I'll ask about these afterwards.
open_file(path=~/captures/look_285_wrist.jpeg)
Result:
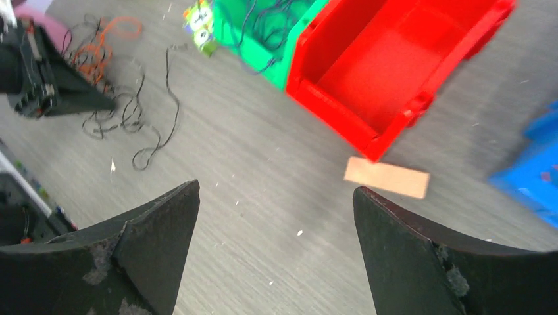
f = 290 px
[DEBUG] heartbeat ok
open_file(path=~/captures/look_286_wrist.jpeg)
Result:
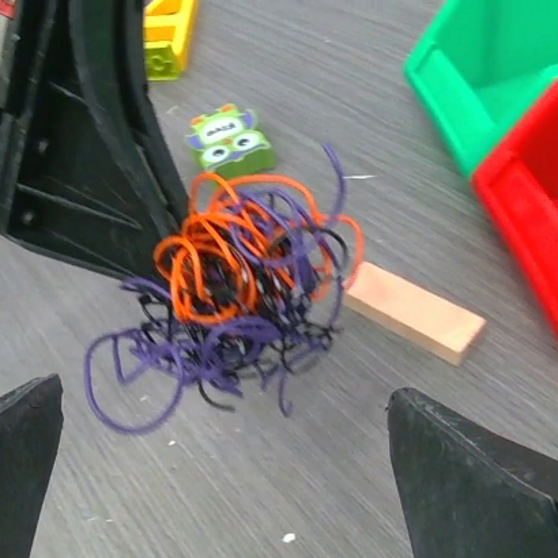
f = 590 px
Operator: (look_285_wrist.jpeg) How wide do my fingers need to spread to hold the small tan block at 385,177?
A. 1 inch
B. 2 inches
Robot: A.
